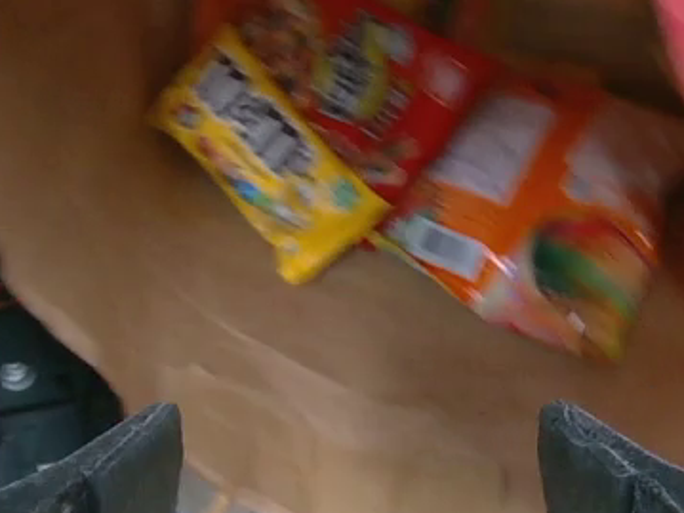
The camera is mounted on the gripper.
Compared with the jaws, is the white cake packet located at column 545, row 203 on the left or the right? This image doesn't seem to have a white cake packet in it.
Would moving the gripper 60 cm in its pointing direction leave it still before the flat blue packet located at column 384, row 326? I can't answer that: there isn't a flat blue packet in the photo.
How far in front of the tool tip does the red packet located at column 382, row 61 sit along the approach axis, ignoring sideways offset? 25.4 cm
Point to an orange packet. column 543, row 214
